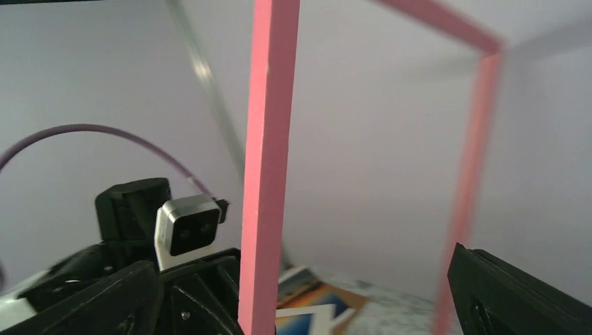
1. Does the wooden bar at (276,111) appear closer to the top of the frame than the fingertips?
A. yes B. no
A
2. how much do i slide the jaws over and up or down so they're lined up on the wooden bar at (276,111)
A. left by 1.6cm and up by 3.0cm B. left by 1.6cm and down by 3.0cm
A
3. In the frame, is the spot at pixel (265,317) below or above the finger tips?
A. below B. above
A
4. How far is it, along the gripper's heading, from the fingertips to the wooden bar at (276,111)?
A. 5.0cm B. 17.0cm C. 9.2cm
C
